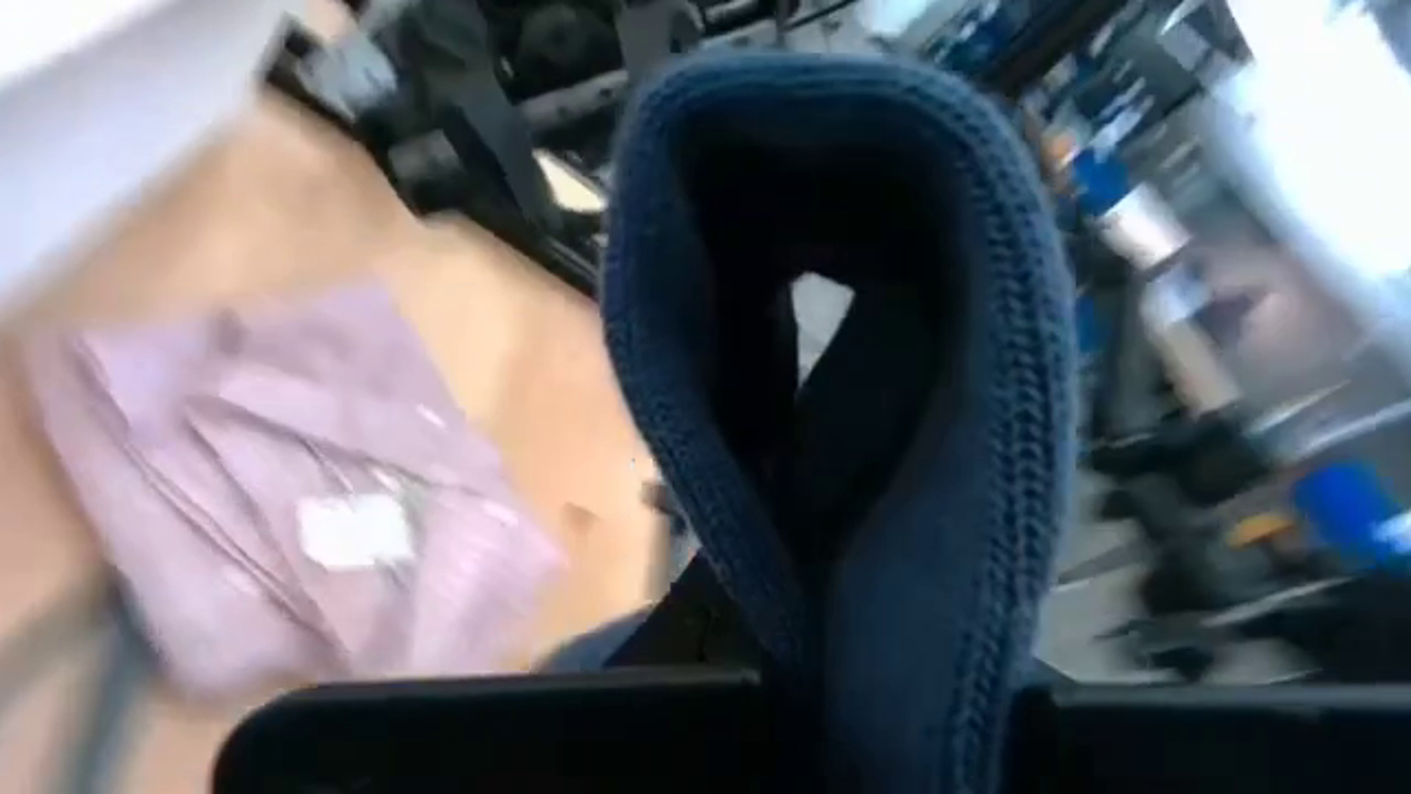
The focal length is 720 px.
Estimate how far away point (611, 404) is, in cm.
69.1
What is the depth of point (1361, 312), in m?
4.160
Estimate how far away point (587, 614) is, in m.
0.547
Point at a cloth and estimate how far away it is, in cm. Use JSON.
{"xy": [243, 422], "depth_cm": 39.0}
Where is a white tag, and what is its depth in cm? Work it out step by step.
Pixel: (356, 530)
Edge pixels: (352, 497), (359, 567)
Span in pixels = √((359 − 352)² + (567 − 497)²) = 70 px
Actual span ≈ 4.1 cm
Distance from the camera = focal length × actual span ÷ span in pixels = 720 × 4.1 ÷ 70 = 42.2 cm
